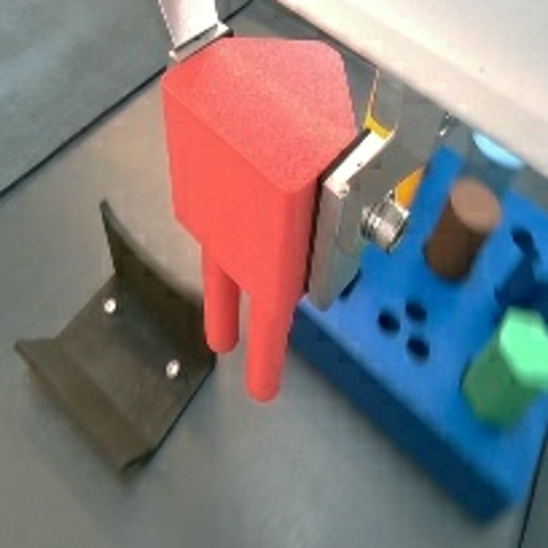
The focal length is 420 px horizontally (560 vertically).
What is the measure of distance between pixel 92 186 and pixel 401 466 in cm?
37.0

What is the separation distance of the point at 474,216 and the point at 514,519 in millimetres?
179

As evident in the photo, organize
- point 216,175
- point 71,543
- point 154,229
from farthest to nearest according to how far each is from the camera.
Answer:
point 154,229, point 71,543, point 216,175

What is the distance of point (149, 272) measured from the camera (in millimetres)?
337

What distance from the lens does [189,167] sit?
127mm

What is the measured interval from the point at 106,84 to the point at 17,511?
37.2 centimetres

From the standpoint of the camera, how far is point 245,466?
0.325 meters

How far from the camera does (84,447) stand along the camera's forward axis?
315 mm

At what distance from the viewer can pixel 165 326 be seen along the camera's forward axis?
14.47 inches

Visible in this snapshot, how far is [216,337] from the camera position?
0.187 meters

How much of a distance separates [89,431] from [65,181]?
0.246m

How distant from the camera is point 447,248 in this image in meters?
0.353

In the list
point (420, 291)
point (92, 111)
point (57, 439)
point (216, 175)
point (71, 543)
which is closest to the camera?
point (216, 175)

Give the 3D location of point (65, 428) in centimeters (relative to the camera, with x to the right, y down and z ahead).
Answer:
(-16.7, 9.3, 32.1)

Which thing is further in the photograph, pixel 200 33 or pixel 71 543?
pixel 71 543

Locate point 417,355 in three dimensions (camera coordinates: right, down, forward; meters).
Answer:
(0.116, 0.050, 0.347)

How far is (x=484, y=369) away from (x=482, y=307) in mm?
74

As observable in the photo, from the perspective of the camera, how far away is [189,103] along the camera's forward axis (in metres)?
0.115

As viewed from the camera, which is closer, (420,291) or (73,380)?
(73,380)

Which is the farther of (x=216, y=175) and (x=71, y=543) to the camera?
(x=71, y=543)

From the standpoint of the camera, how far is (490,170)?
379 millimetres

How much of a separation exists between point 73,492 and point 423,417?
0.262 metres

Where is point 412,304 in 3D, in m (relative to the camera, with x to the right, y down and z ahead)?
(0.115, 0.020, 0.358)
